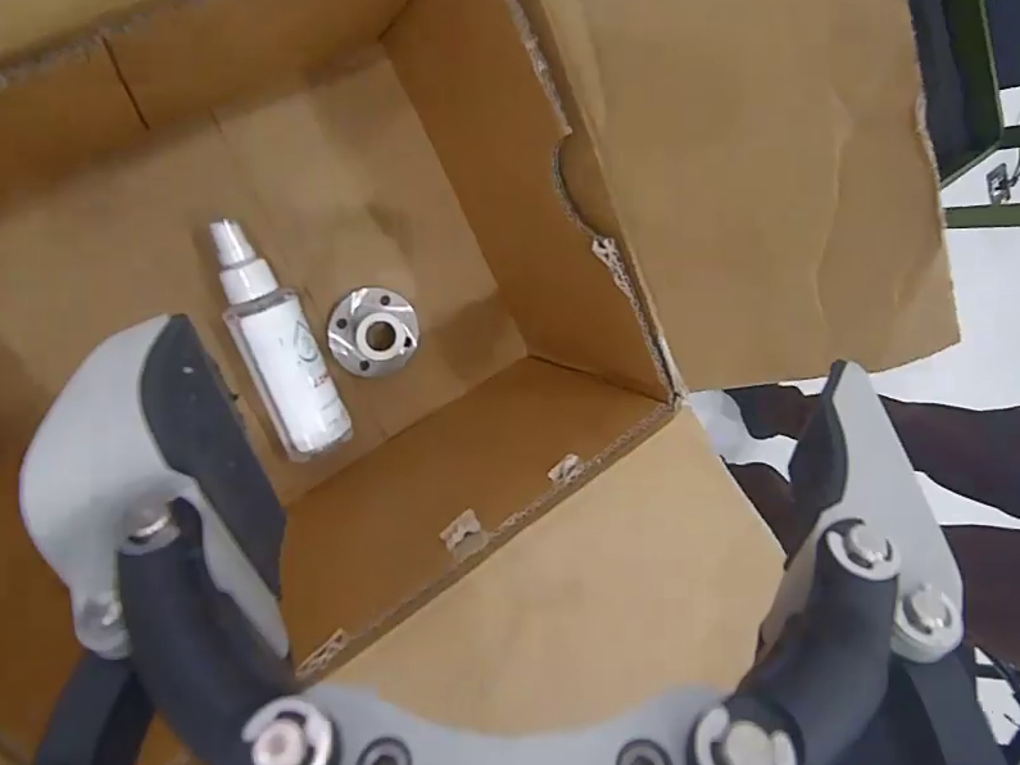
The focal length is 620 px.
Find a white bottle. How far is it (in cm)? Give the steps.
Pixel: (270, 329)
Edge pixels: (221, 220), (327, 449)
Apparent size = sqrt((327 - 221)^2 + (449 - 220)^2) = 252 px
Real size: about 12.1 cm
Depth = focal length * real size / apparent size = 620 * 12.1 / 252 = 29.8 cm
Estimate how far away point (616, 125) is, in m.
0.23
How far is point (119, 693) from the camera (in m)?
0.07
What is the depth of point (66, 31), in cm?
15.8
